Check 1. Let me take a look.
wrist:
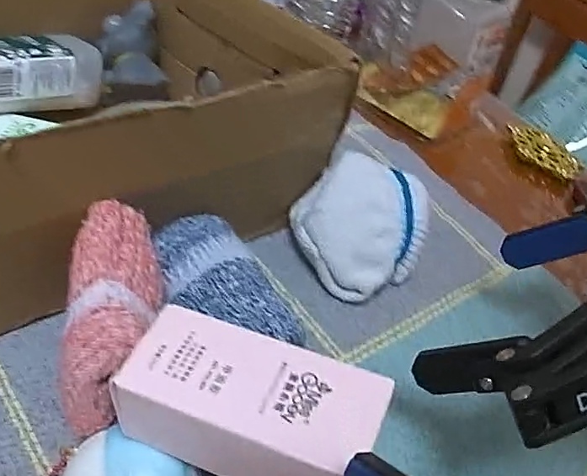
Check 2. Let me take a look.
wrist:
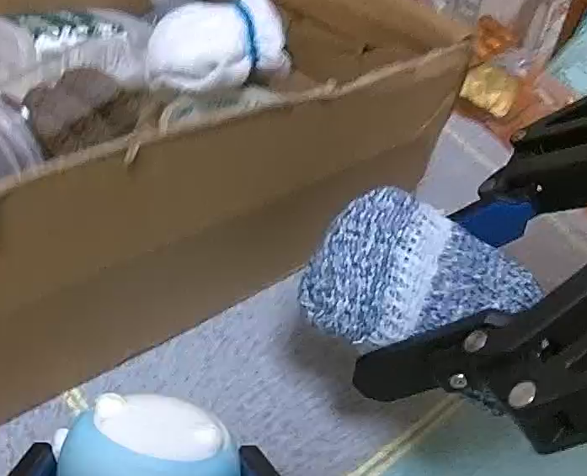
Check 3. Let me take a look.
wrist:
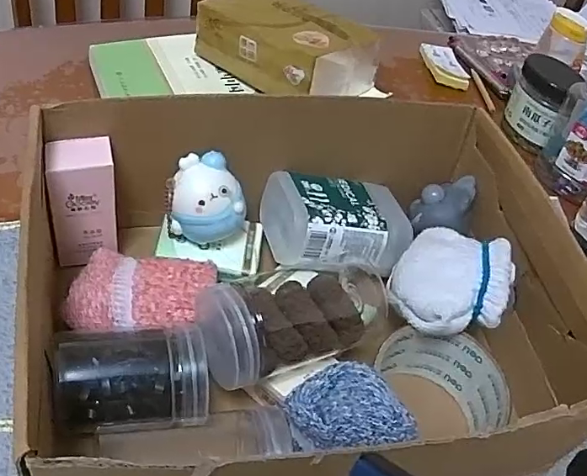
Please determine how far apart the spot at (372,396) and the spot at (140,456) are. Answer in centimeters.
11.9
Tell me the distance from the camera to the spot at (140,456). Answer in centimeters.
28.9
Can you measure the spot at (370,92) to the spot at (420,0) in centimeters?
89.2
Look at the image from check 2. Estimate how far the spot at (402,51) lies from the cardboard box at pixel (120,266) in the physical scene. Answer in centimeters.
18.7
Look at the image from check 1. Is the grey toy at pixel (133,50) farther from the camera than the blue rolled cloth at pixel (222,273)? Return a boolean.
true
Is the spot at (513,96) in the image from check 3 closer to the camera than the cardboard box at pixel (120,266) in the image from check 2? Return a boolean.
false
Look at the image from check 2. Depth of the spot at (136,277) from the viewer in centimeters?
18.8
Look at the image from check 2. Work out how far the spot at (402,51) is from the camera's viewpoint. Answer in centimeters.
29.6
